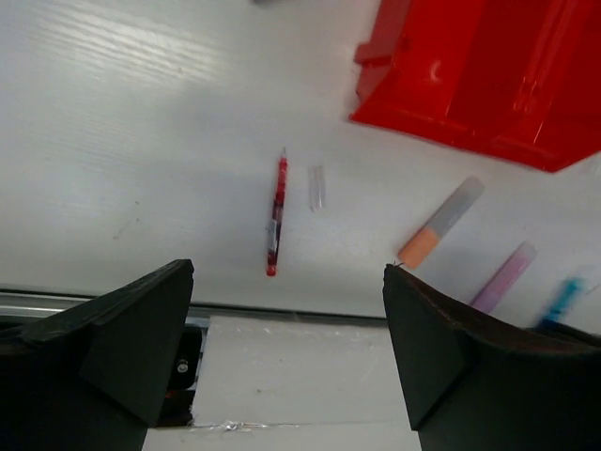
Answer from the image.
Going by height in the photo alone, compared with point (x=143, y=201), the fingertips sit lower.
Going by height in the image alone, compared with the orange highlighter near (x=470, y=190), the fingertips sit lower.
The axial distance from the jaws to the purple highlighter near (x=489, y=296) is 141 mm.
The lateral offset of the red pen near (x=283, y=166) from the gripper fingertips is 11 mm to the left.
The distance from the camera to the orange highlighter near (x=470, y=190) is 392 mm.
